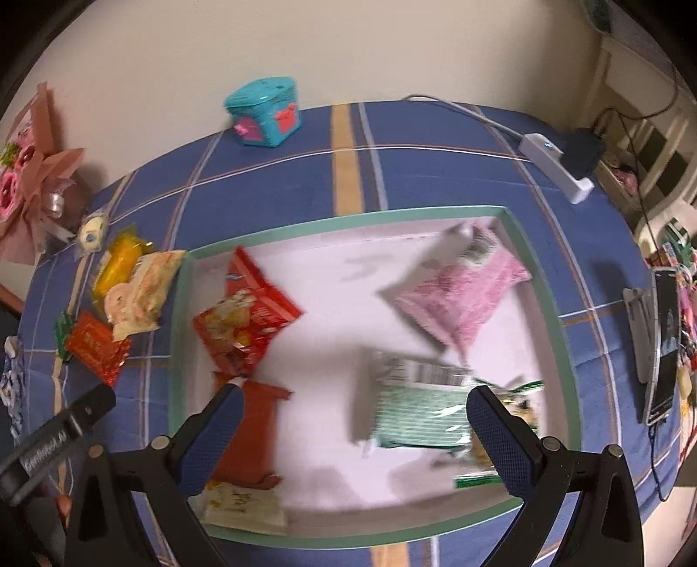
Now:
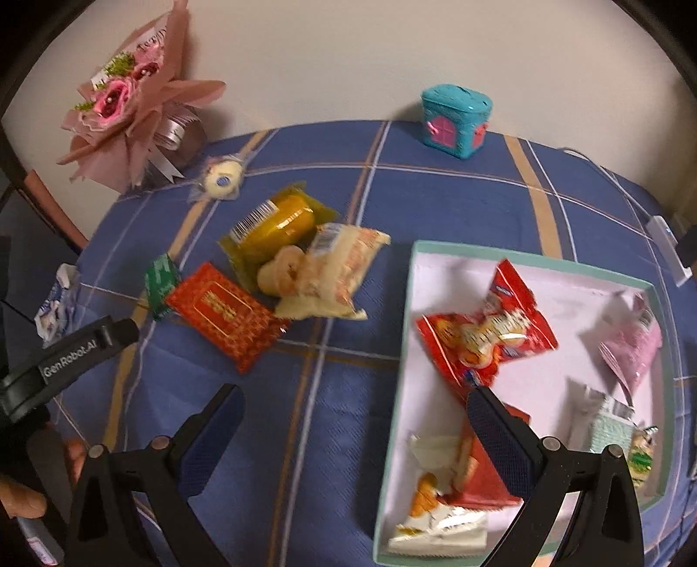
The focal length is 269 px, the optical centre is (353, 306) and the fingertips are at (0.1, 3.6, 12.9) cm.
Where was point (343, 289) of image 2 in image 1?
[138, 309]
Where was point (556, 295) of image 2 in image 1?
[349, 255]
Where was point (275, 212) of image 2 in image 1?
[109, 259]
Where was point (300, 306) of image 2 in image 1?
[123, 330]
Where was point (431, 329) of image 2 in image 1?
[201, 326]
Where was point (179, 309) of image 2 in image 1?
[74, 351]
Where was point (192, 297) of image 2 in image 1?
[78, 339]
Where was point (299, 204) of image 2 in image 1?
[125, 246]
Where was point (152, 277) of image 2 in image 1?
[58, 331]
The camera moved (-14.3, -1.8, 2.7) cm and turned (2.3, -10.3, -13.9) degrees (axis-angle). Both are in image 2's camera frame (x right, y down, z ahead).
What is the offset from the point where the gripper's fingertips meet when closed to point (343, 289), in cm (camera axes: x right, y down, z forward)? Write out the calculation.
Match in image 1: (138, 309)
Lens distortion: too large to triangulate
Depth by eye ~ 18.3 cm
Right of the camera = (x - centre x) * depth / focal length = (343 - 353) * 18.3 / 269 = -0.7 cm
Down from the camera = (y - centre y) * depth / focal length = (289 - 306) * 18.3 / 269 = -1.2 cm
Offset = (right, down, depth) - fingertips = (-0.7, -1.2, 18.3) - (0.1, 3.6, 12.9) = (-0.8, -4.8, 5.4) cm
Is that point where the fingertips would close? no
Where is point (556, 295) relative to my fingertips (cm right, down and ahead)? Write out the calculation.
Match in image 1: (349, 255)
Lens distortion: too large to triangulate
Depth by eye ~ 19.5 cm
Right of the camera ~ 18.7 cm
Down from the camera ~ -1.1 cm
Offset = (right, down, depth) - fingertips = (18.7, -1.1, 19.5) - (0.1, 3.6, 12.9) = (18.6, -4.7, 6.6) cm
Is that point where the fingertips would close? no
